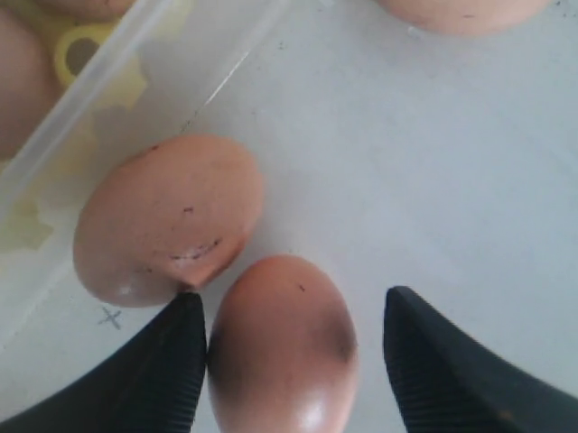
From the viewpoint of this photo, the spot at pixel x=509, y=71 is 0.154 m away.
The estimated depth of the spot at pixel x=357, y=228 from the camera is 0.159 m.
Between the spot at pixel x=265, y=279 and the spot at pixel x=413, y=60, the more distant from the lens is the spot at pixel x=413, y=60.
